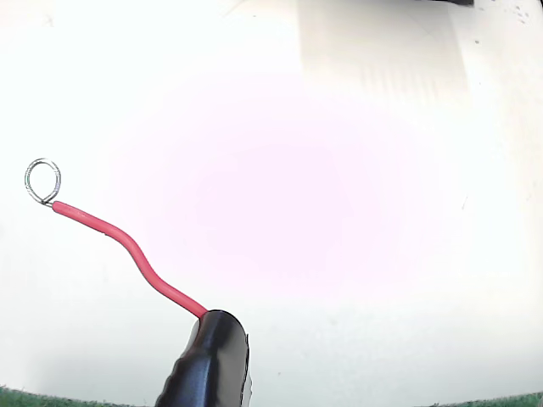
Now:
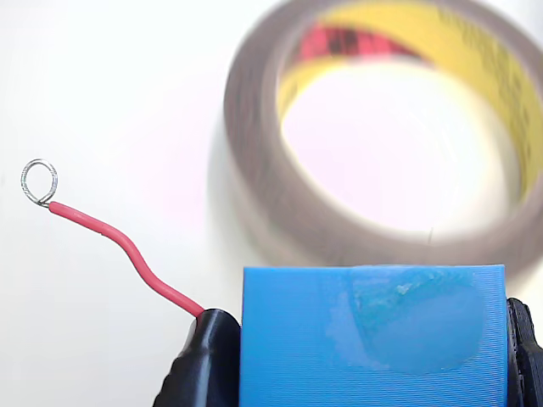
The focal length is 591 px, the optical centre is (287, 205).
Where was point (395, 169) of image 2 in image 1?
out of view
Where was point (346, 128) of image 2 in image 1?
out of view
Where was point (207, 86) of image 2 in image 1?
out of view
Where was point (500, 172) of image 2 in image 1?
out of view
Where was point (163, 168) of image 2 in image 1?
out of view
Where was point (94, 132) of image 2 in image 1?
out of view
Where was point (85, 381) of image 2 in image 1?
out of view
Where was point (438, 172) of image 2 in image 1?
out of view
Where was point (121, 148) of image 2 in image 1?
out of view
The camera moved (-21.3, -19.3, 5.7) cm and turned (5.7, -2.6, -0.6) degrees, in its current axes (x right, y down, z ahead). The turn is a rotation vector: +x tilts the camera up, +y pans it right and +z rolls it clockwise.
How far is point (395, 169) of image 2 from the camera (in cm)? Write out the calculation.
In image 1: out of view, so can't triangulate
Estimated depth ≈ 32.8 cm
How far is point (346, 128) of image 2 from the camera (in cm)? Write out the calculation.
In image 1: out of view, so can't triangulate
Estimated depth ≈ 34.0 cm
